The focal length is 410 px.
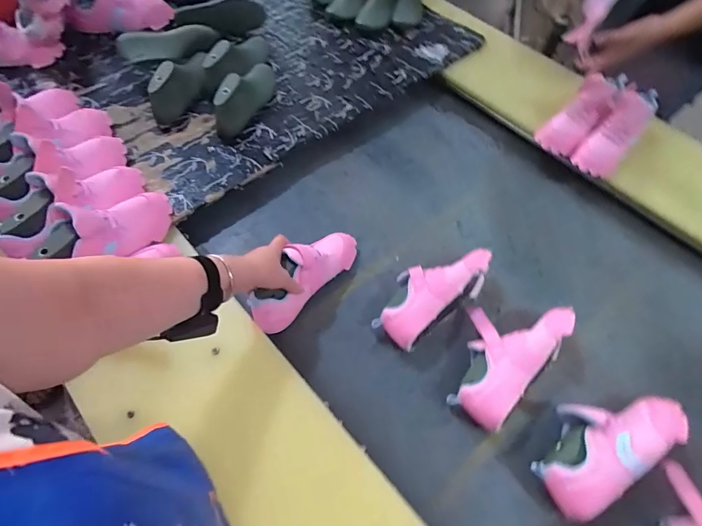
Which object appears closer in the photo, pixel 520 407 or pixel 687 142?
pixel 520 407

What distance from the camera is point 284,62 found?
3.297 feet

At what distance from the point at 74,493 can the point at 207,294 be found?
305mm

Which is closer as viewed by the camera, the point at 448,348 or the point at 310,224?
the point at 448,348

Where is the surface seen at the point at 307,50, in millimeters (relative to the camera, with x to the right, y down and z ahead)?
(-108, -535, 1025)

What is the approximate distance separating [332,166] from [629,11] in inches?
29.85

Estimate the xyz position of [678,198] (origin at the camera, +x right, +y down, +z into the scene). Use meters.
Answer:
(0.728, -0.143, 0.907)

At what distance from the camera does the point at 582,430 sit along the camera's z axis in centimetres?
59.0

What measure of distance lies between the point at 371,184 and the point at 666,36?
73.4cm

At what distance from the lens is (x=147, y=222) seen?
2.325ft

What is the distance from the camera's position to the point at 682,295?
2.668 ft

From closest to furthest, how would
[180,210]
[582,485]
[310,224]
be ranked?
[582,485] < [180,210] < [310,224]

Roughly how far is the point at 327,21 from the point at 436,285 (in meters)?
0.78

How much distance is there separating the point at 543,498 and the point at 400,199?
598mm

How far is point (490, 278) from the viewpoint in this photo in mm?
796

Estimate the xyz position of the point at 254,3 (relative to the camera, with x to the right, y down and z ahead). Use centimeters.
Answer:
(-25.1, -67.7, 106.3)

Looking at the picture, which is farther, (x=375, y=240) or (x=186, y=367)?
(x=375, y=240)

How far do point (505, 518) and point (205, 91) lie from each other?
97.1 cm

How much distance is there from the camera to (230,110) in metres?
0.86

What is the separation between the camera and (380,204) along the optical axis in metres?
0.90

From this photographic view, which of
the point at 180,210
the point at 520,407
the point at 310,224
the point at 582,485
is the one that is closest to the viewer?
the point at 582,485

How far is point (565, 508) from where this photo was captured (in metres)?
0.55

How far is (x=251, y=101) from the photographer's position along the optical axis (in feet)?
2.91
